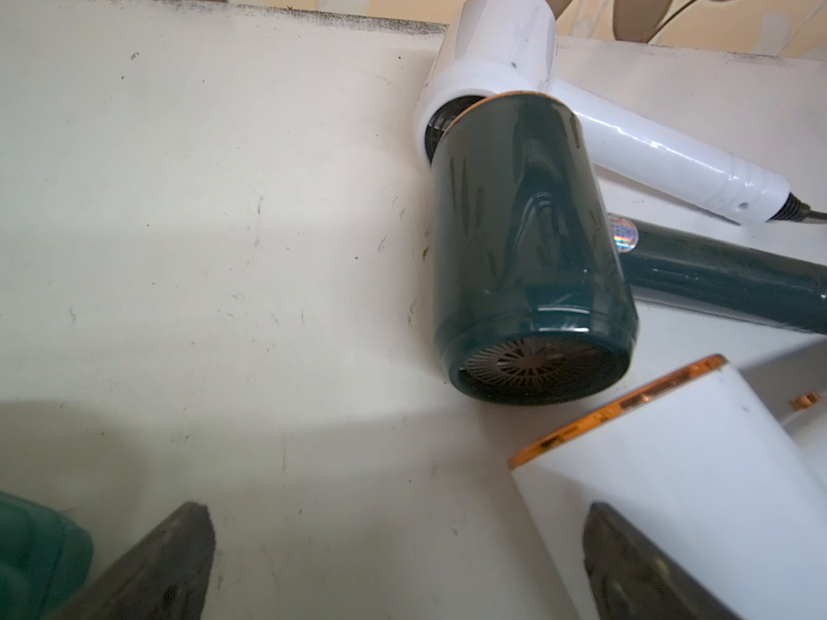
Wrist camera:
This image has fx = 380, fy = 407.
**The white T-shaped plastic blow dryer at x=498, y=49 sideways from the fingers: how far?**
Right 5.2 cm.

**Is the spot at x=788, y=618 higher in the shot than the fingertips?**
No.

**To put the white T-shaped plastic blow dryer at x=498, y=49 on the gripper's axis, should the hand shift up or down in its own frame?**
Up.

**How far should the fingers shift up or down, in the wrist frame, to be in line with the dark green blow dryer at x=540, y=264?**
Up 4.4 cm.

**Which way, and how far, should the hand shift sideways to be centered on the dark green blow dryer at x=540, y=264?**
Right 4.7 cm.

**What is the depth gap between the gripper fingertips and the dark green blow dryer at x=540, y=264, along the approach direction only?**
5.4 cm.

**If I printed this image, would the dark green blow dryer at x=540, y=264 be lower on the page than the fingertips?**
No.

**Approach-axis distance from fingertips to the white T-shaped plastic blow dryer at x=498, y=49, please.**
16.3 cm.

